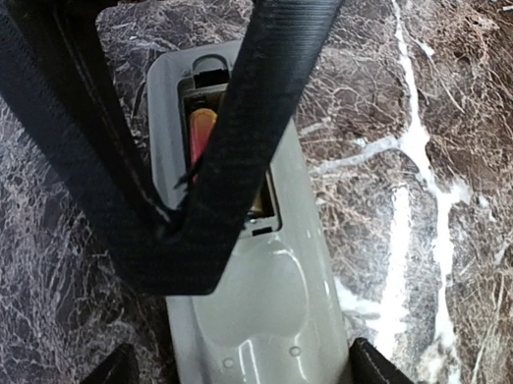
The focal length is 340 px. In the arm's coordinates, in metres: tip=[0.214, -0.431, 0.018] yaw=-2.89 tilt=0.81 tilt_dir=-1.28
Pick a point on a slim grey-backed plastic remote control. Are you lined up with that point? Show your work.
Slim grey-backed plastic remote control: at (258, 309)
Going straight down, the gripper lands at: (243, 360)
Error right in the image: about 0.004 m
Error up in the image: about 0.016 m
Image right, in the arm's axes = (cos(yaw), sin(yaw)) = (cos(-2.89), sin(-2.89)) = (-0.969, -0.249)
Image up, in the arm's axes = (-sin(yaw), cos(yaw)) = (0.249, -0.969)
Move = error right * image right + error up * image up = 0.004 * (-0.969, -0.249) + 0.016 * (0.249, -0.969) = (0.000, -0.017) m
Goal = tip + move = (0.214, -0.431) + (0.000, -0.017) = (0.214, -0.448) m
Distance to move = sqrt(0.000^2 + (-0.017)^2) = 0.017 m
Lined up (within 0.02 m)? 0.017 < 0.02, so yes
